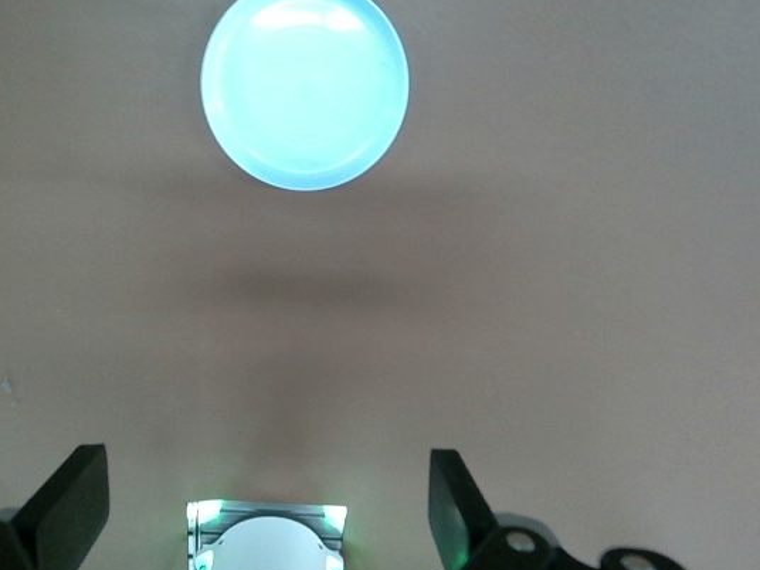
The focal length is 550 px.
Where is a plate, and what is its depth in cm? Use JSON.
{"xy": [305, 81], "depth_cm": 50.6}
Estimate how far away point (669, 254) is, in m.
0.568
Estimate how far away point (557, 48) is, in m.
0.500
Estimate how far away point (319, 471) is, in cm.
65.2
